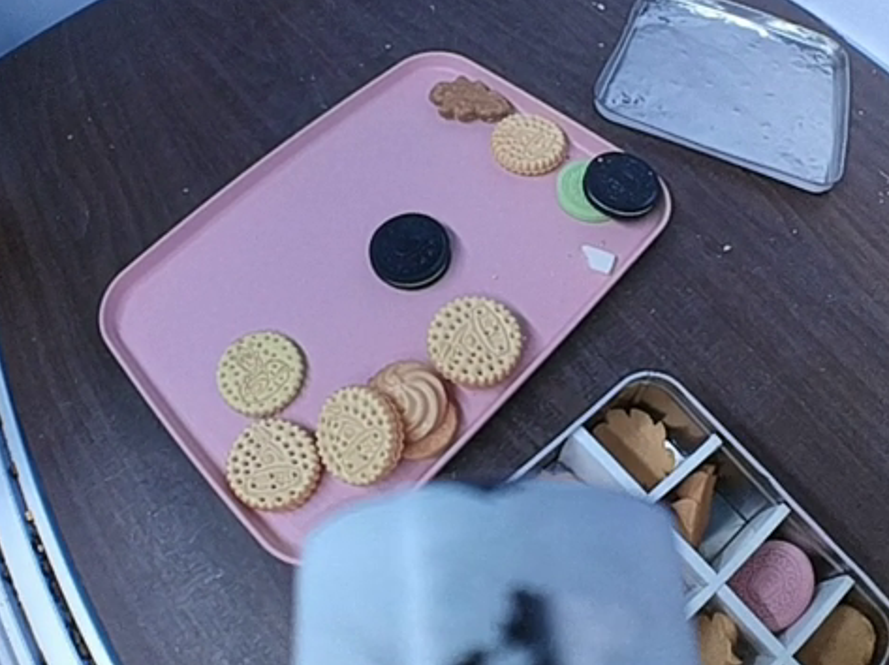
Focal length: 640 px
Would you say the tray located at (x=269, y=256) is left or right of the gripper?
left
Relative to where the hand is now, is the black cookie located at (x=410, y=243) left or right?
left
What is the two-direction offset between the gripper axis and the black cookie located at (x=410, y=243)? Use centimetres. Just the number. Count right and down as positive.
[-4.4, 4.4]
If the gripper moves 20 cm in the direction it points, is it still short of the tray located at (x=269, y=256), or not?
Yes.
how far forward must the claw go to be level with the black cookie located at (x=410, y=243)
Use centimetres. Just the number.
26.9
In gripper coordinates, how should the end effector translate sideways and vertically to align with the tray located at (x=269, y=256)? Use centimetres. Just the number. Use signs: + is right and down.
[-13.1, 5.4]
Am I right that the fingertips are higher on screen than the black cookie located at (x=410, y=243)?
No.
